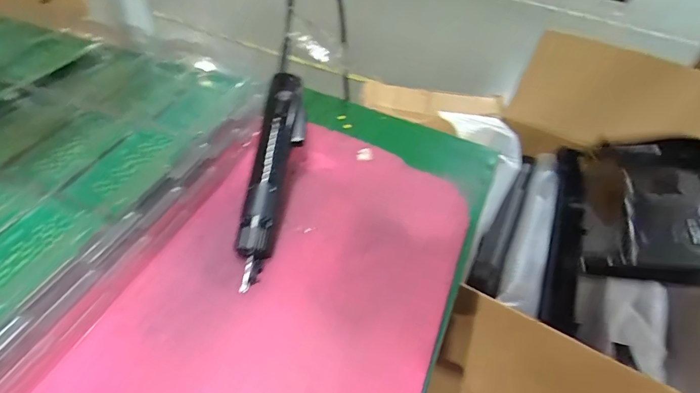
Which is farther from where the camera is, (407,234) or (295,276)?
(407,234)

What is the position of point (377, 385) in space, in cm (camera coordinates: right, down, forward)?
(2.0, 14.0, 29.4)

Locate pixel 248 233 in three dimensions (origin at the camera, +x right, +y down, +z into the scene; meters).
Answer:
(-0.088, 0.032, 0.346)

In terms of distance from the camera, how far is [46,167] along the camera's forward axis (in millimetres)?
366

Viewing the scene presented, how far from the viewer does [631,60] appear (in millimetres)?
923

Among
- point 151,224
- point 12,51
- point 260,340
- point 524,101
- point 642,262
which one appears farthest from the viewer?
point 524,101

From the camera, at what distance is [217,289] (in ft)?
1.11

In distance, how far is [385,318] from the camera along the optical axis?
0.33 meters

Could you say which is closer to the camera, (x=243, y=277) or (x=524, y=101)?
(x=243, y=277)

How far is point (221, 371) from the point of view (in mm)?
291

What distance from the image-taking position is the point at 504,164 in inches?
33.50

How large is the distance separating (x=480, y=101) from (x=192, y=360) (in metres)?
1.41

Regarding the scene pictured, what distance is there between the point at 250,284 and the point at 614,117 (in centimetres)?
104.5

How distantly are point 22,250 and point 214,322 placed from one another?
15.4cm

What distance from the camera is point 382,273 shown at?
367 mm

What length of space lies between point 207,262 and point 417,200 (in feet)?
0.71

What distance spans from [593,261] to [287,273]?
0.46 metres

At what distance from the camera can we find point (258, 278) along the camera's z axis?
0.35 m

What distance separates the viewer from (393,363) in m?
0.30

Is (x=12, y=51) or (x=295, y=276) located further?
(x=12, y=51)

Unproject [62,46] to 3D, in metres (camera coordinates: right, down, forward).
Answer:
(-0.348, -0.182, 0.484)

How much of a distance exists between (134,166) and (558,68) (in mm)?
908

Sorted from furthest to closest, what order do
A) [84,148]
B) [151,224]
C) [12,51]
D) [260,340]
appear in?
[12,51], [84,148], [151,224], [260,340]
